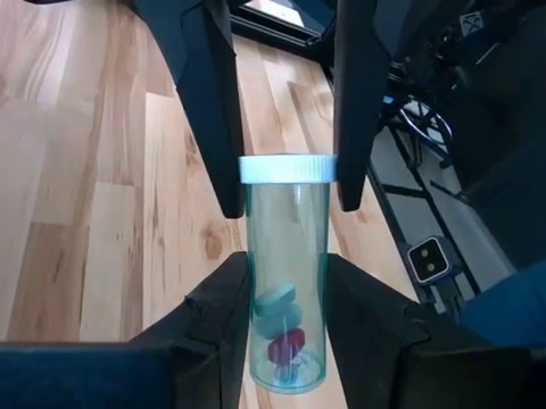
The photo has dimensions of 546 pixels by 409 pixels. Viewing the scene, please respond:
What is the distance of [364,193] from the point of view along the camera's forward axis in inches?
20.34

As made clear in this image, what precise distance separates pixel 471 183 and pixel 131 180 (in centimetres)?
252.5

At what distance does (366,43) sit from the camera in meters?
0.100

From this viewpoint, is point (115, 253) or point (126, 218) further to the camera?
point (126, 218)

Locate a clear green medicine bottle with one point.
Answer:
(287,273)

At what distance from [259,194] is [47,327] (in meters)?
0.238

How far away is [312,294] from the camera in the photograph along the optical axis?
0.097 metres

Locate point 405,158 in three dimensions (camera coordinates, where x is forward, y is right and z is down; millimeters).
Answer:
(2425, 856, -299)

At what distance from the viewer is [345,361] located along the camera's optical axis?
0.086 m

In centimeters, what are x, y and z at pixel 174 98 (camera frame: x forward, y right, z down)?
(44.8, -12.1, -13.1)

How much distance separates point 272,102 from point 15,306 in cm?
41.0

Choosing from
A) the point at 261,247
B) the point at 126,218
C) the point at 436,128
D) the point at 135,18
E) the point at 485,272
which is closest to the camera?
the point at 261,247

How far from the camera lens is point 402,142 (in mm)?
2531

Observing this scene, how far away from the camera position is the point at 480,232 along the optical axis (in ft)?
7.663

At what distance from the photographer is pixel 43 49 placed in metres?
0.395

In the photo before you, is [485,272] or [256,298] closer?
[256,298]

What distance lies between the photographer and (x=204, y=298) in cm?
7.4

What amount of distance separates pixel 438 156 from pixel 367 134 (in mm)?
2788
